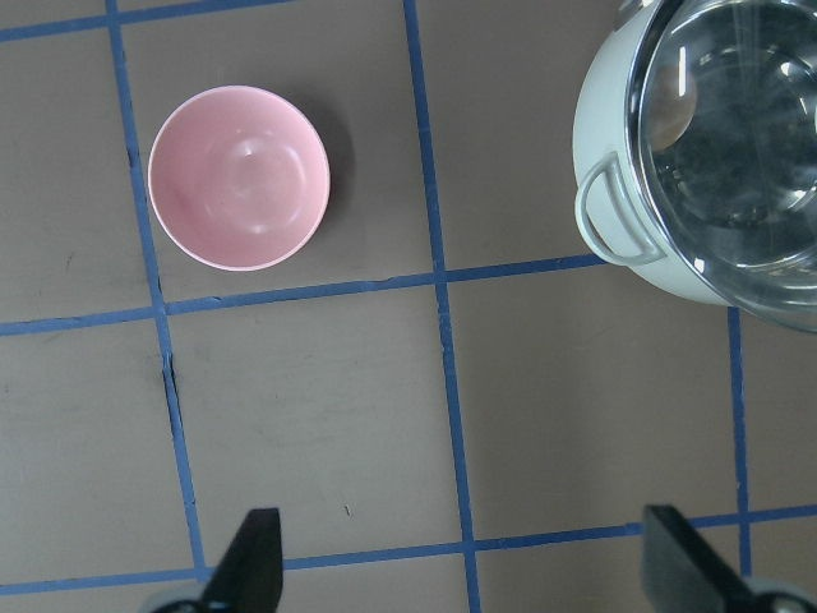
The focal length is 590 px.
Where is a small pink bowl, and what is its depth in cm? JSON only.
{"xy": [239, 165], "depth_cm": 47.9}
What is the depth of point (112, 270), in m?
0.499
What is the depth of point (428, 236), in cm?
49.0
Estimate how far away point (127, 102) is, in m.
0.484
